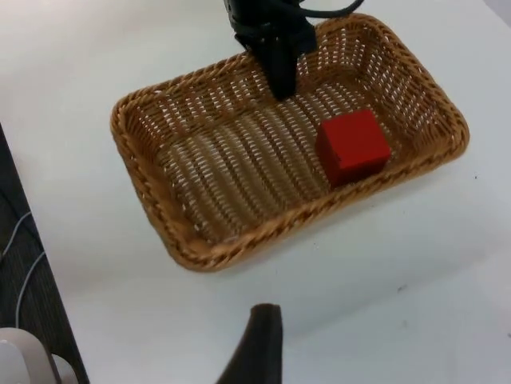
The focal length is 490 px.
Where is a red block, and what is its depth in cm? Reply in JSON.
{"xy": [352, 146], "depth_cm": 50.1}
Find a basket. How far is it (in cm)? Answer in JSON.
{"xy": [220, 159], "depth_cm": 54.3}
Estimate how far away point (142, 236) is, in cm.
50.5
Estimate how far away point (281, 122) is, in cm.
57.2
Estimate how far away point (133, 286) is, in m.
0.479
